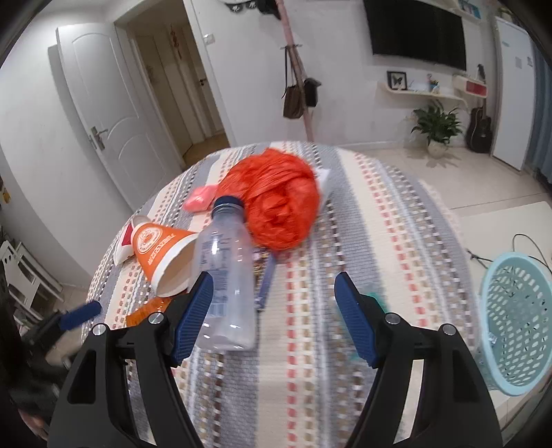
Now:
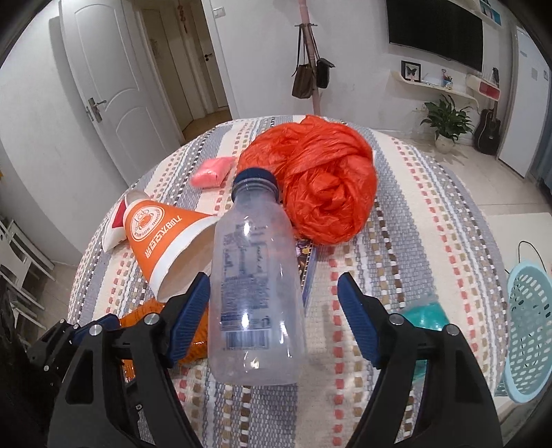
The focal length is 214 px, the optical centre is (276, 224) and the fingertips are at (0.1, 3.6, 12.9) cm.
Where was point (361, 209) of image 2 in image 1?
[302, 220]
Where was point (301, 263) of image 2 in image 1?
[259, 265]
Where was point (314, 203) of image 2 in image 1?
[266, 218]
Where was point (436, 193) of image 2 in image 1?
[391, 200]
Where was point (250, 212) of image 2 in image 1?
[221, 229]
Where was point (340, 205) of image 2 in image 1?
[285, 219]
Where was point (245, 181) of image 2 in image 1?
[219, 206]
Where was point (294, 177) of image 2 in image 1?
[251, 200]
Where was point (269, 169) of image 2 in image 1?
[238, 195]
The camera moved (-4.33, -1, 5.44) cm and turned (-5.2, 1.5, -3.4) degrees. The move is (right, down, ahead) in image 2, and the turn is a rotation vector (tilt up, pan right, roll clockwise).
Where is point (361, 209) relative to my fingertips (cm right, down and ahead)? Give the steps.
In image 1: (302, 220)
Lens distortion: small
Corrected for the turn = (302, 220) rotated by (5.2, -1.5, 3.4) degrees = (297, 202)
Shift in x = 297 − 361 = -64 px
Pixels from centre = 297 − 276 = 21 px
Depth = (focal length × move right − pixels from centre × move ahead) / shift = (214 × (-4.33) − 21 × 5.44) / (-64) = (-926.62 − 114.24) / (-64) = -1040.86 / (-64) = 16.3 cm
Right of the camera ≈ 6.8 cm
Down from the camera ≈ -1.2 cm
From the fingertips = (right, down, depth) − fingertips = (6.8, -1.2, 16.3) − (0.1, 3.6, 12.9) = (6.7, -4.8, 3.4) cm
Between the fingers? no
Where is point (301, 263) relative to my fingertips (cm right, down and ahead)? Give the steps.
In image 1: (259, 265)
Lens distortion: small
Corrected for the turn = (259, 265) rotated by (5.2, -1.5, 3.4) degrees = (252, 244)
Shift in x = 252 − 301 = -49 px
Pixels from centre = 252 − 276 = -24 px
Depth = (focal length × move right − pixels from centre × move ahead) / shift = (214 × (-4.33) − (-24) × 5.44) / (-49) = (-926.62 − (-130.56)) / (-49) = -796.06 / (-49) = 16.2 cm
Right of the camera = (x − centre x) × depth / focal length = (301 − 276) × 16.2 / 214 = 1.9 cm
Down from the camera = (y − centre y) × depth / focal length = (263 − 224) × 16.2 / 214 = 3.0 cm
From the fingertips = (right, down, depth) − fingertips = (1.9, 3.0, 16.2) − (0.1, 3.6, 12.9) = (1.8, -0.6, 3.3) cm
Between the fingers? no
